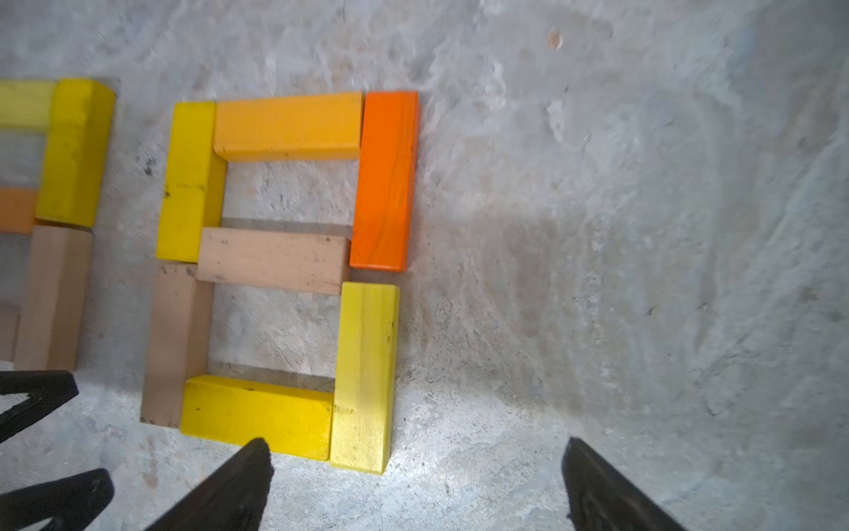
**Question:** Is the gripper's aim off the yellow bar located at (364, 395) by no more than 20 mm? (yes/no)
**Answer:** No

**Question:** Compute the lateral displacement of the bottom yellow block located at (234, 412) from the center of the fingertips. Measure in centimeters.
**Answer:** 10.1 cm left

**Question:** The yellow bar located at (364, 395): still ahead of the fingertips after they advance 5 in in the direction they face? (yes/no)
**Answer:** No

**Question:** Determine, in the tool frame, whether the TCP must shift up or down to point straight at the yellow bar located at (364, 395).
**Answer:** Down

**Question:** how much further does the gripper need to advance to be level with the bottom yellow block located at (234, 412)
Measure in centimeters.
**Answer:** About 5.6 cm

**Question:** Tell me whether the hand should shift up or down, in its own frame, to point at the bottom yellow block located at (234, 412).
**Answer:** Down

